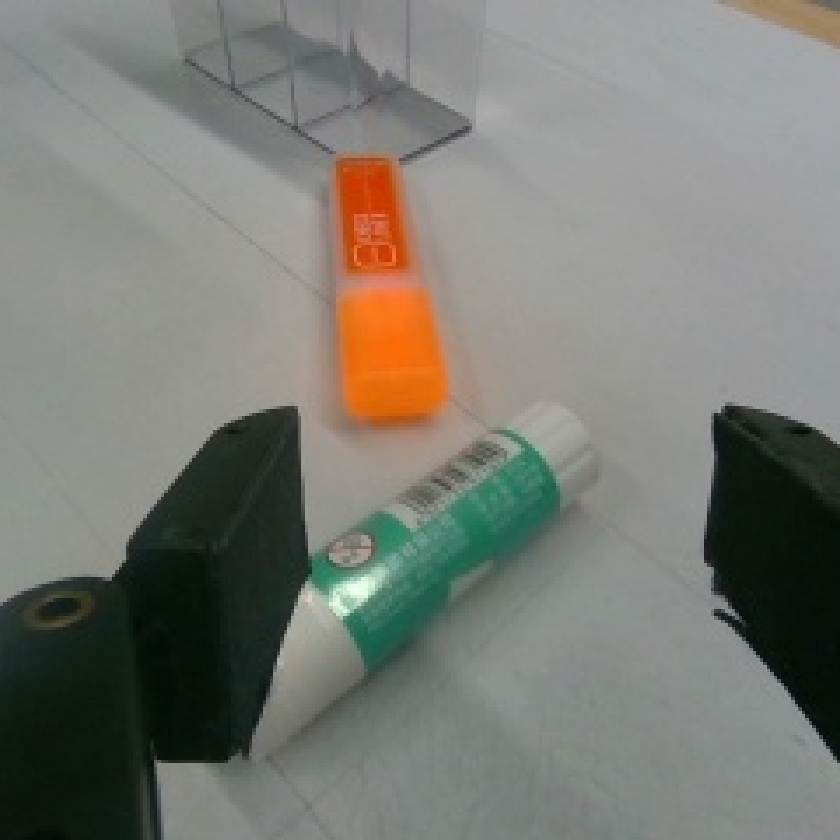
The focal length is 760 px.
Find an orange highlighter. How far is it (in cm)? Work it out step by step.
Position in the image: (393, 362)
Opposite edges: (337, 289), (421, 282)
Apparent size = √((421 - 337)² + (289 - 282)²) = 84 px
Physical size ≈ 2.3 cm
Depth = focal length × physical size / apparent size = 760 × 2.3 / 84 = 20.8 cm
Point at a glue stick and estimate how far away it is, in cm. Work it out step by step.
Position in the image: (418, 551)
Opposite edges: (360, 521), (435, 610)
Apparent size = √((435 - 360)² + (610 - 521)²) = 116 px
Physical size ≈ 2.3 cm
Depth = focal length × physical size / apparent size = 760 × 2.3 / 116 = 15.1 cm
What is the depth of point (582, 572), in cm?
17.7
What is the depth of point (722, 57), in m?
0.35
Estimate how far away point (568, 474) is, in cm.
16.9
